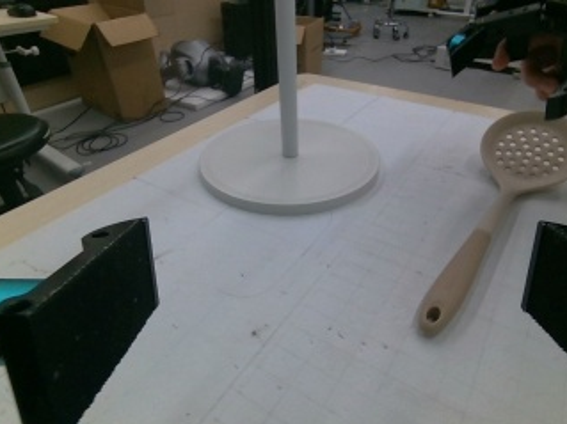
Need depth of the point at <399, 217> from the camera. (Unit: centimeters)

37.3 centimeters

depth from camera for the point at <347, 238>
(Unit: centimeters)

35.0 centimeters

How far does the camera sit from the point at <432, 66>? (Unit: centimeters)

302.5 centimeters

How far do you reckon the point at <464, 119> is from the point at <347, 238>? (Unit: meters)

0.349 meters

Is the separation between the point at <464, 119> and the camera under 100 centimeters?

yes

